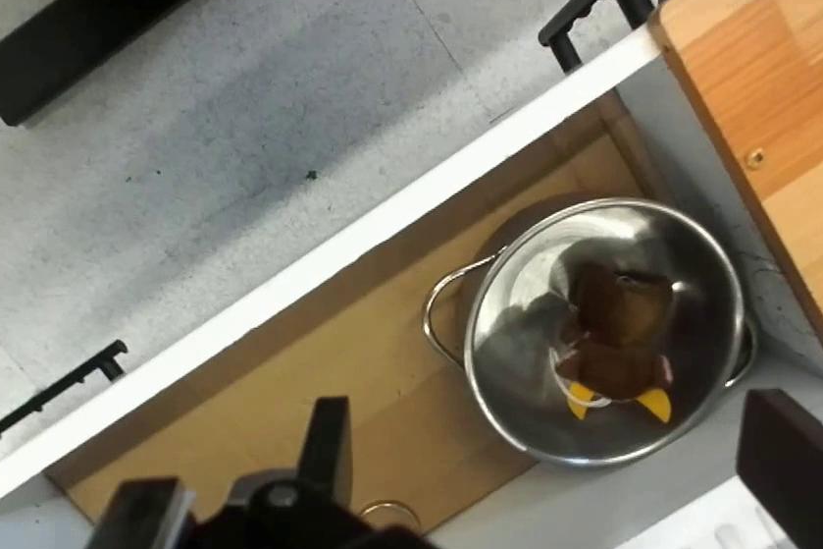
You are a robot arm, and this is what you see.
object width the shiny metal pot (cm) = 11.9
